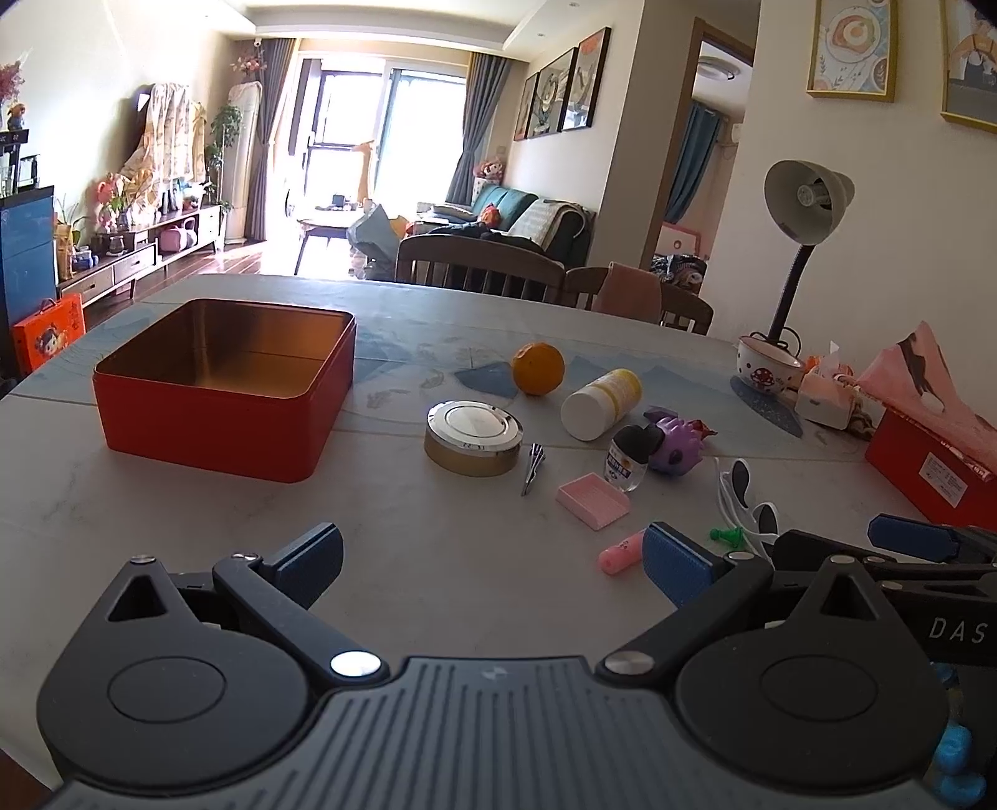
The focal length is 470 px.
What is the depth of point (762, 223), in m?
1.061
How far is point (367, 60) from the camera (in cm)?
382.2
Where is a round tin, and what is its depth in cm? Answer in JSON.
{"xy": [475, 440], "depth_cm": 34.5}
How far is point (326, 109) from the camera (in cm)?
412.4
